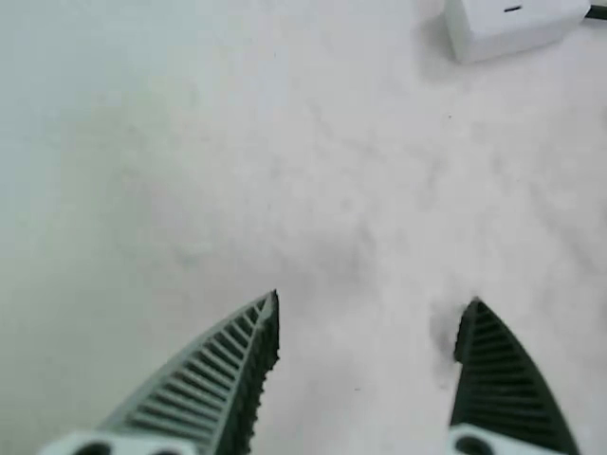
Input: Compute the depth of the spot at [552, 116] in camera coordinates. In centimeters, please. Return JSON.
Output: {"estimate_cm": 17.8}
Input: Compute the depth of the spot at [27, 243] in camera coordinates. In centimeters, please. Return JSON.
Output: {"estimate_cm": 20.2}
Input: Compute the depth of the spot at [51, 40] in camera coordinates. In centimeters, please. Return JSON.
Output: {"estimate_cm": 22.2}
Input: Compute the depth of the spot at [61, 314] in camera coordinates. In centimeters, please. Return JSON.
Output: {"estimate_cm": 19.4}
